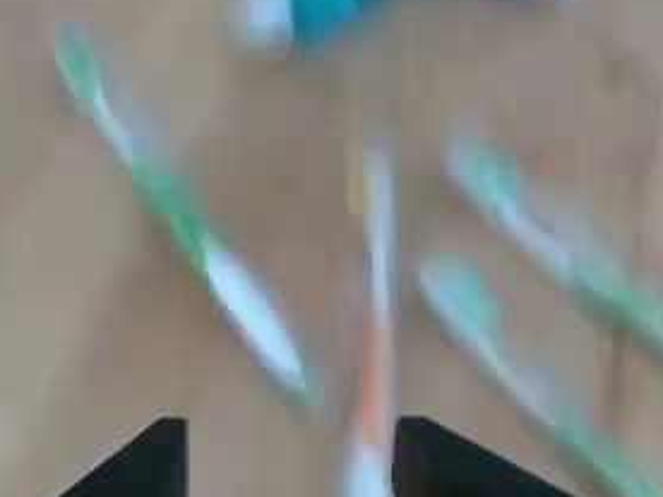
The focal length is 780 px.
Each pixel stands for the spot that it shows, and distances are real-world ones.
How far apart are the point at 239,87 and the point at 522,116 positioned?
5.06 inches

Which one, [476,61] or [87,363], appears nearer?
[87,363]

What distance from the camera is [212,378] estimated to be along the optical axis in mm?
274

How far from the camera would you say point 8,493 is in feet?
0.780

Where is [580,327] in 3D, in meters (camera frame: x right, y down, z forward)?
(0.096, 0.032, 0.321)

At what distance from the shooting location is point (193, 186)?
313mm

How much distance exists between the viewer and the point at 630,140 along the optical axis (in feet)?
1.243

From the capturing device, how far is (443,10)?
1.291 feet

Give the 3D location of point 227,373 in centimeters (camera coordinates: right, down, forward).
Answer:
(-3.8, 4.5, 27.7)

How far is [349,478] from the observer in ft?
0.878

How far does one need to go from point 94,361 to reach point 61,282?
34 mm

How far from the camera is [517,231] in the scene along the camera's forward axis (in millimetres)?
336

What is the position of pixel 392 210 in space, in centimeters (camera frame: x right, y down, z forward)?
(2.3, -1.5, 32.8)

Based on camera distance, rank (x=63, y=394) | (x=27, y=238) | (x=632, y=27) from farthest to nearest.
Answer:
(x=632, y=27), (x=27, y=238), (x=63, y=394)

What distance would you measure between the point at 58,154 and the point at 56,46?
0.057m

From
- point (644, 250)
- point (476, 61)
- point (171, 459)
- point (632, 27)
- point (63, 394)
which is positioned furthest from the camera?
point (632, 27)

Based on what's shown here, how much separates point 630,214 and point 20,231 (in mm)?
255

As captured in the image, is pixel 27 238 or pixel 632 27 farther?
pixel 632 27

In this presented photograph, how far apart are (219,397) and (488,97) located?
19.1 cm

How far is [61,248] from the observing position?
28.5 centimetres

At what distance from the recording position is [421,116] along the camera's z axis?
0.358m

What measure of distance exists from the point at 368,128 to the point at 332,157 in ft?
0.079

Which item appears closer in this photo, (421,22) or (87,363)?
(87,363)
